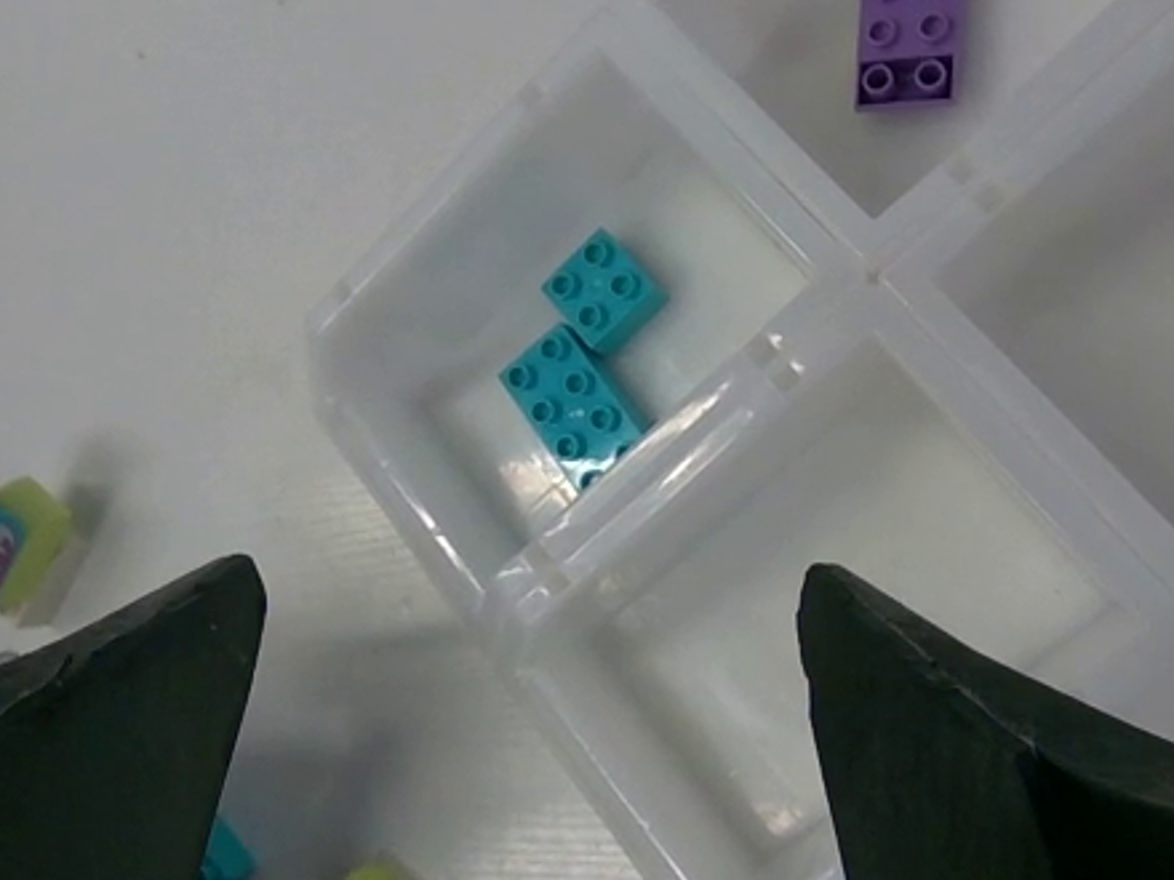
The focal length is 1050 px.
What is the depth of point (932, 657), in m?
0.104
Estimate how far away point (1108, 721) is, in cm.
8.9
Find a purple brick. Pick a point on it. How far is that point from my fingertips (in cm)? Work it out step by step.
Where the fingertips would meet: pixel (525, 585), depth ≈ 14.9 cm
Purple brick: pixel (913, 9), depth ≈ 33.1 cm
Ahead = object depth - fingertip depth = 33.1 - 14.9 = 18.2 cm
Right of the fingertips ≈ 11.7 cm
Down from the fingertips ≈ -16.1 cm
Straight-line distance = sqrt(ahead^2 + right^2 + down^2) = sqrt(18.2^2 + 11.7^2 + (-16.1)^2) = 27.0 cm
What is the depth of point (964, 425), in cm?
26.3
